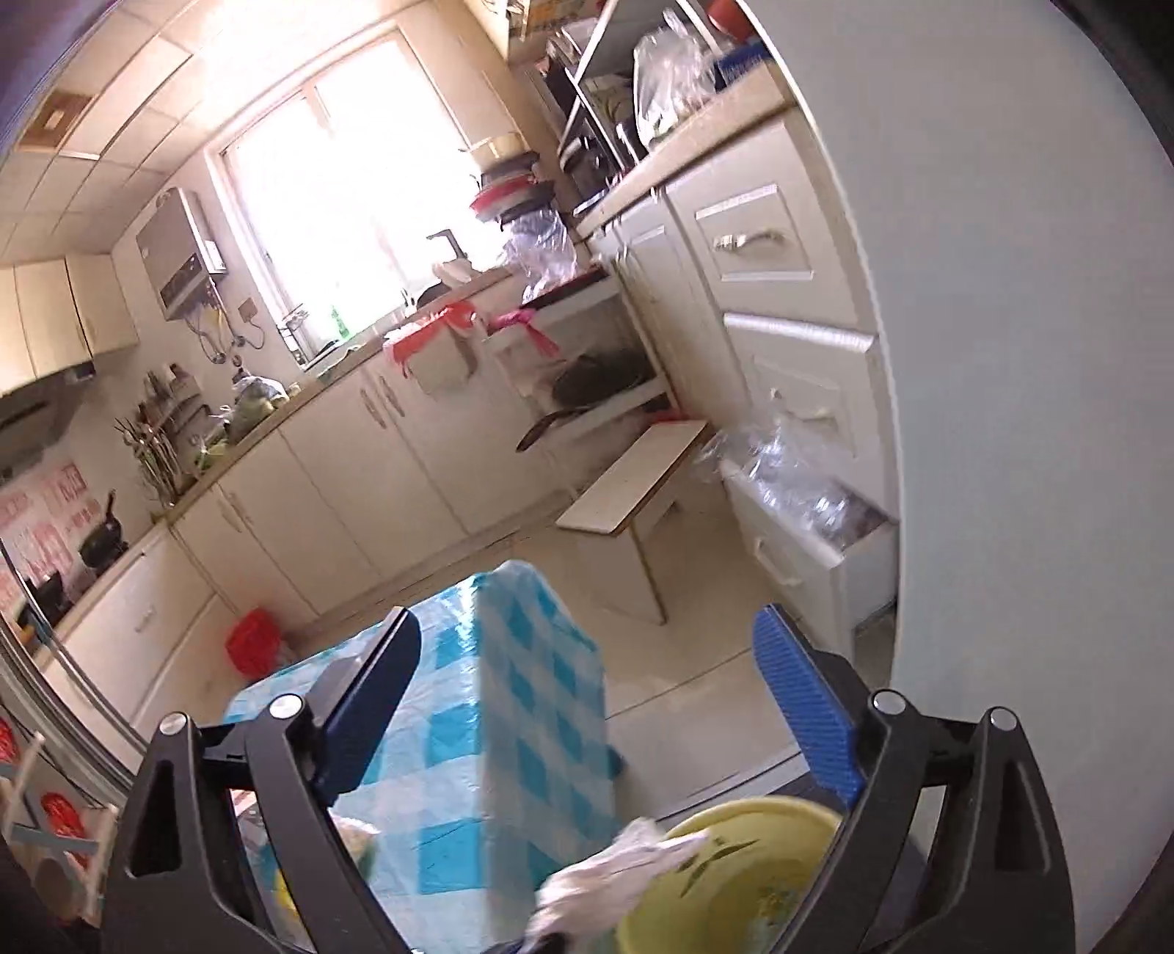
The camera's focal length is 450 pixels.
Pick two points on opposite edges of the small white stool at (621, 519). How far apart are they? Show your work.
Actual size ~ 38.5 cm
Endpoints: (603, 603), (640, 437)
Size in the image = sqrt((640 - 603)**2 + (603 - 437)**2) = 170 px
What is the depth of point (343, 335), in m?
1.620
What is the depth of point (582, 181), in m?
1.305
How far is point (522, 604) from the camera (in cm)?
58.0
